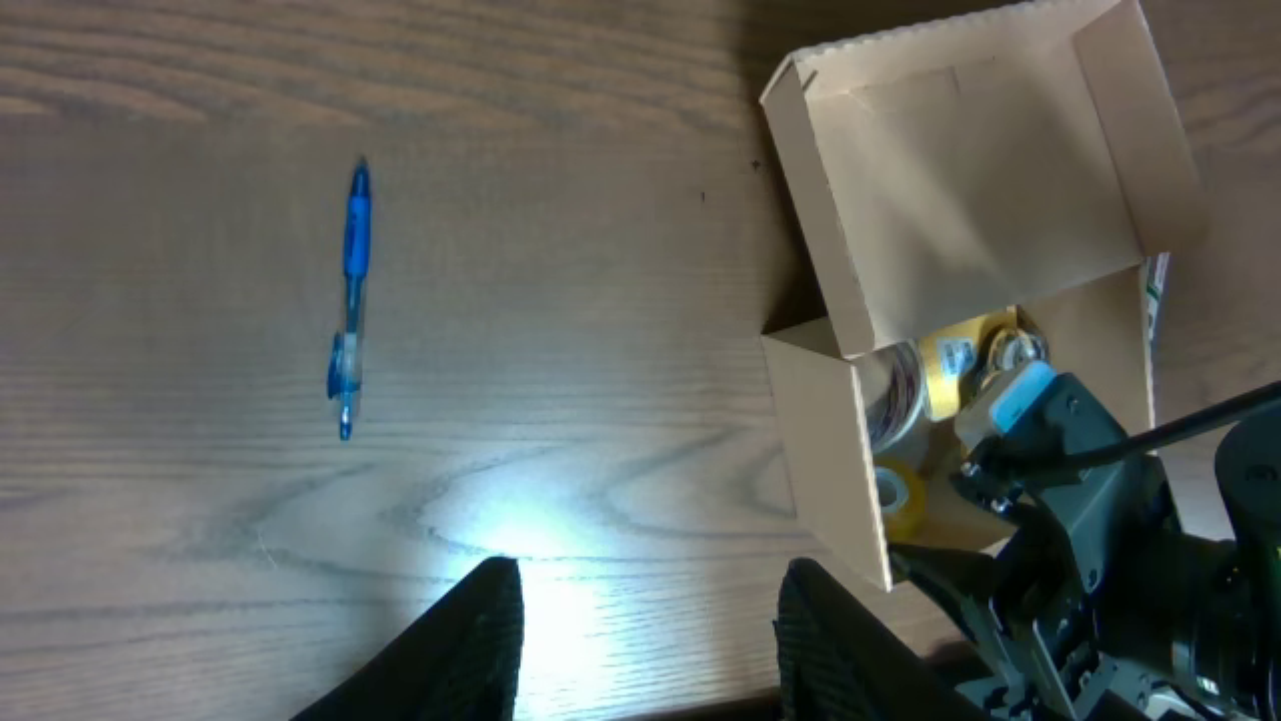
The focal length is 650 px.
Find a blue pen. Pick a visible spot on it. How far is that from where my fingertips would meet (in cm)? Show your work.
Where the fingertips would meet: at (637, 592), depth ≈ 9.5 cm
Blue pen: at (353, 301), depth ≈ 34.1 cm
Ahead = object depth - fingertip depth = 34.1 - 9.5 = 24.6 cm
Right of the fingertips ≈ -15.2 cm
Down from the fingertips ≈ -6.5 cm
Distance = √(ahead² + right² + down²) = √(24.6² + (-15.2)² + (-6.5)²) = 29.6 cm
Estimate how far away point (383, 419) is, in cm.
35.8
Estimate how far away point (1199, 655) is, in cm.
22.4
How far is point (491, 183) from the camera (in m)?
0.352
